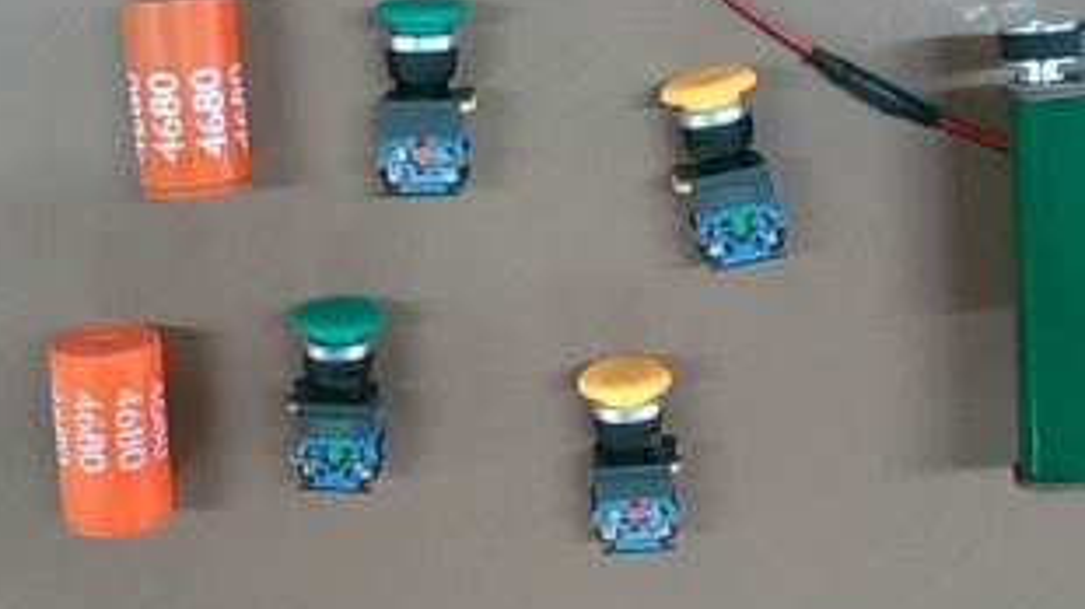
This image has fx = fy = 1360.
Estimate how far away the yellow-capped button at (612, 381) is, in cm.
56.8
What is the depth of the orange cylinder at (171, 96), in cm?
53.0
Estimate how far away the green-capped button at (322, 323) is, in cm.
56.3
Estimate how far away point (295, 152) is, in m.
0.58
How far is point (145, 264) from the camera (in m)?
0.59
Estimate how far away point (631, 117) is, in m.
0.57
